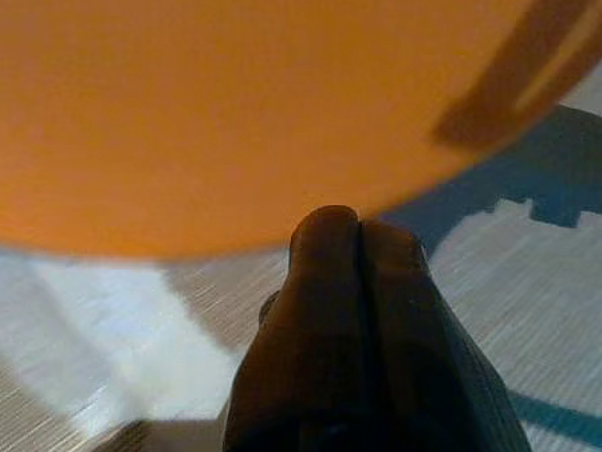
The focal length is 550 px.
Input: Which one is less deep in the scene, pixel <278, 313> or pixel <55, 380>?
Output: pixel <278, 313>
Input: I need to know: is pixel <205, 315> over 300 mm from the camera?
Output: no
Input: What's the depth to pixel <113, 449>? Answer in mm.
Output: 114 mm
Input: Depth estimate for pixel <401, 242>, please. Answer in mm.
Output: 90 mm
Input: Report the point-to-point distance between pixel <55, 380> and pixel <278, 313>. Answer in mm.
Output: 81 mm
Input: In this image, which is closer: pixel <394, 346> or pixel <219, 313>?
Output: pixel <394, 346>
